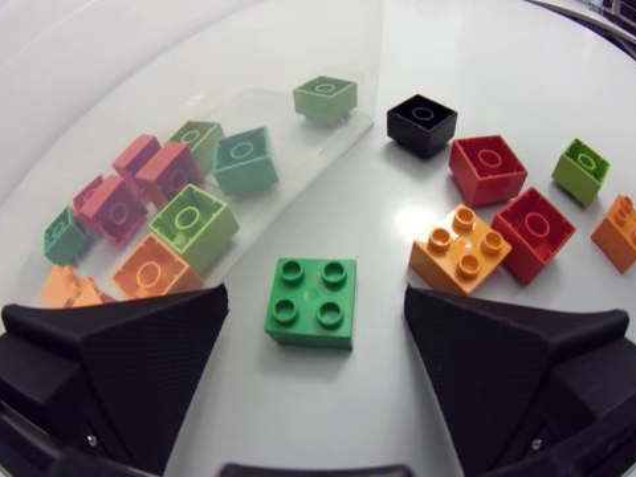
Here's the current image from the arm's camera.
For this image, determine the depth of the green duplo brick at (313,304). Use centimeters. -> 10.7 centimeters
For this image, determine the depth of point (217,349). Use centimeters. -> 12.0 centimeters
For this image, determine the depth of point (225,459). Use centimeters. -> 9.2 centimeters
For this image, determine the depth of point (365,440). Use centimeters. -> 9.2 centimeters
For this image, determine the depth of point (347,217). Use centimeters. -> 15.0 centimeters
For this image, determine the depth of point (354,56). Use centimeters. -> 13.2 centimeters
